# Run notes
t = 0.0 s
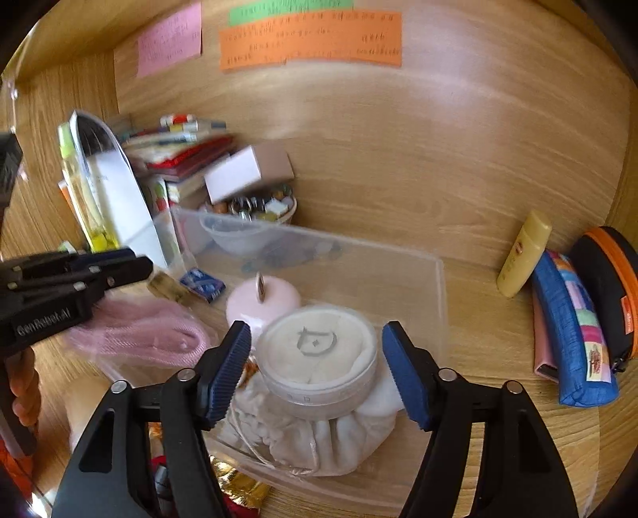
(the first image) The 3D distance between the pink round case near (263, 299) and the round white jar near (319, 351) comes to 7 centimeters.
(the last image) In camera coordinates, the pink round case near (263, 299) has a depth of 17 centimeters.
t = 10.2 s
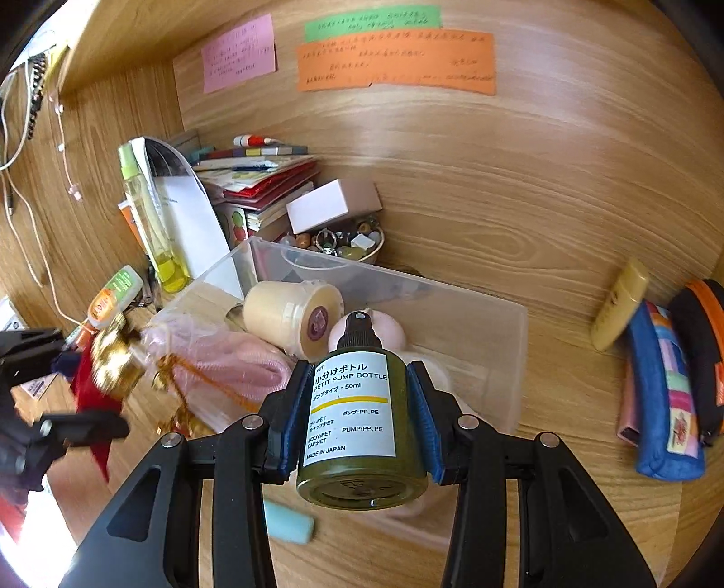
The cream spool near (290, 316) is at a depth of 20 centimeters.
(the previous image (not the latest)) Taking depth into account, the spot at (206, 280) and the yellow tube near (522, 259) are 33 centimeters apart.
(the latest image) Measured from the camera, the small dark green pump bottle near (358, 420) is 8 centimeters away.
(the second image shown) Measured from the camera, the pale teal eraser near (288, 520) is 13 centimeters away.
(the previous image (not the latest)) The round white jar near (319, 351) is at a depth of 12 centimeters.
